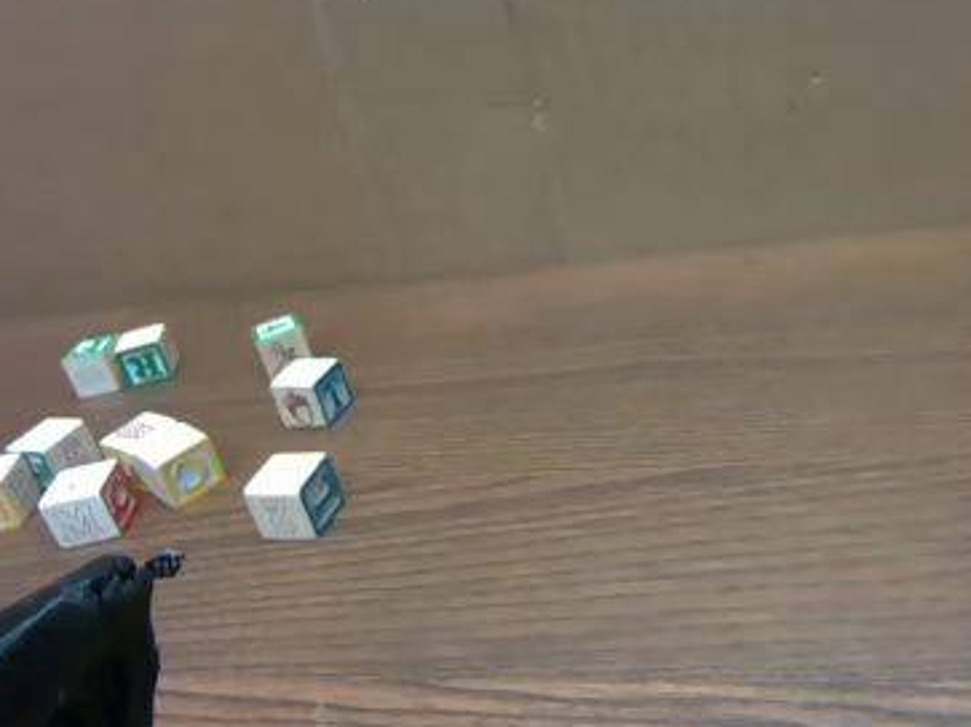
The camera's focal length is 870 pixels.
The distance from the gripper fingertips to the whitish bone cube located at (308,386) is what?
43.2 cm
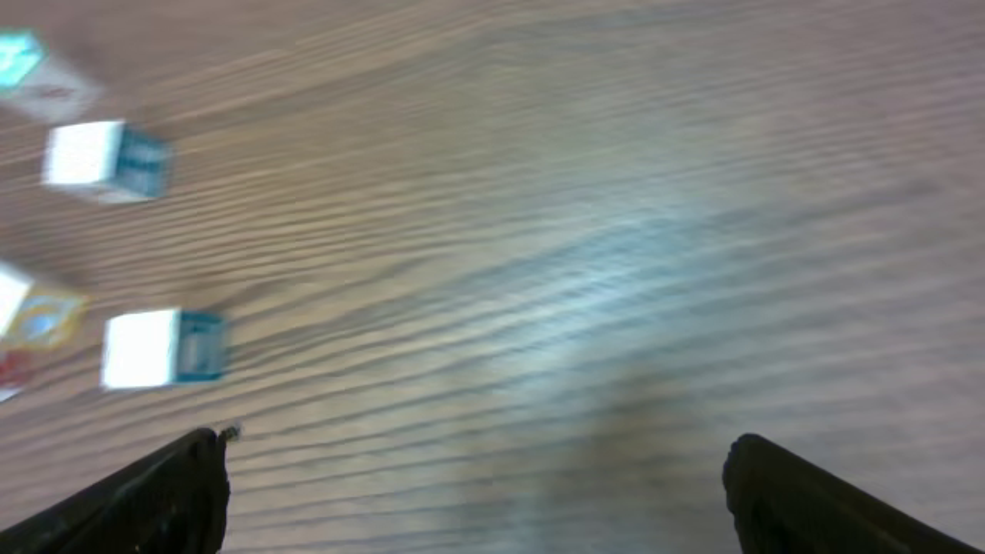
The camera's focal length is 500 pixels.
The distance from the gripper fingertips to the whitish football cube located at (46,90) is what?
30.3 cm
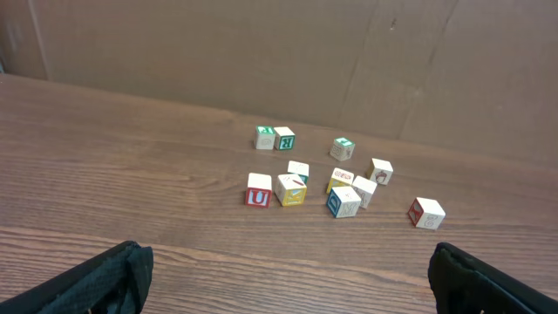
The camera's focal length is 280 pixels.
The distance from the gripper fingertips to the whitish football cube located at (427,214) is what?
34.0 cm
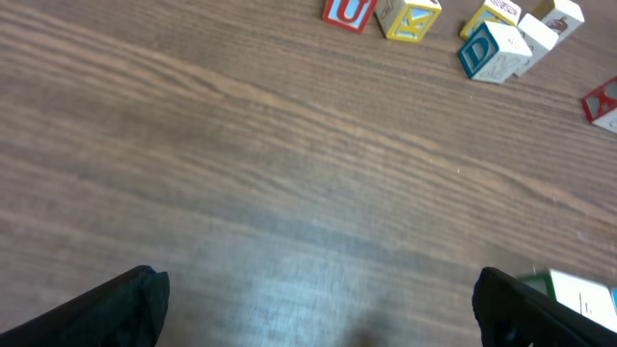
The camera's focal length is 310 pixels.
The distance from the gripper fingertips to the whitish football cube located at (541,38) is what?
26.2 cm
